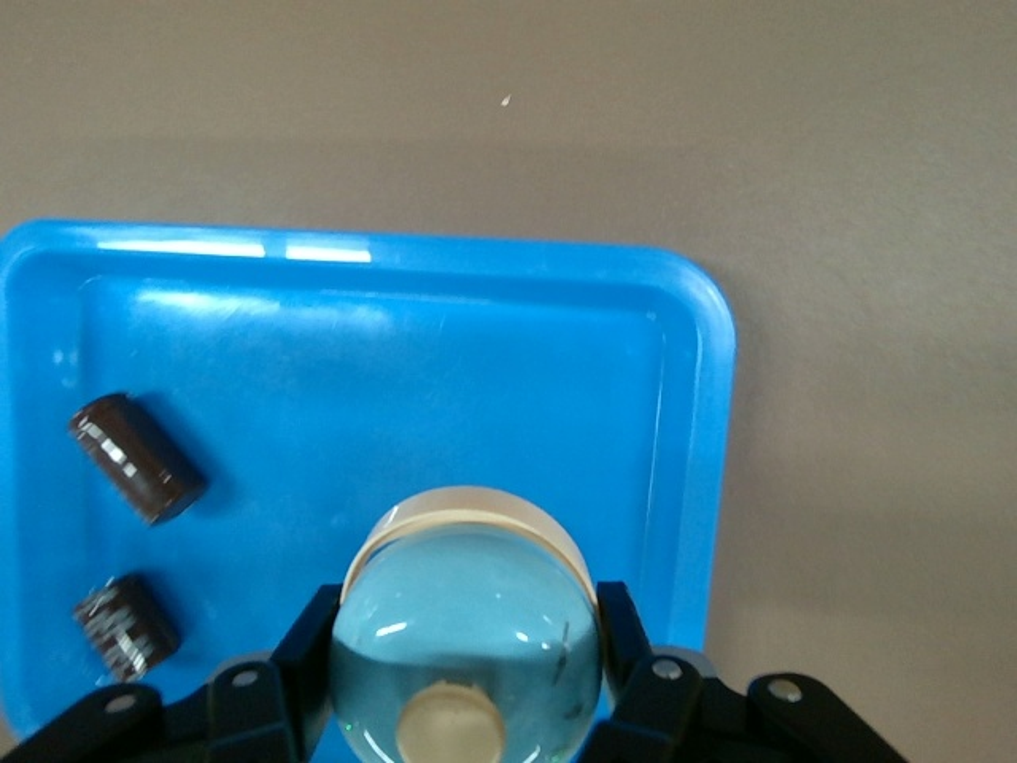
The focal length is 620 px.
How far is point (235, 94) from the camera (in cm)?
28.1
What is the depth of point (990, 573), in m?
0.251
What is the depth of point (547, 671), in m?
0.116
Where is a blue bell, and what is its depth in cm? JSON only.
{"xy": [469, 628], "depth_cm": 11.5}
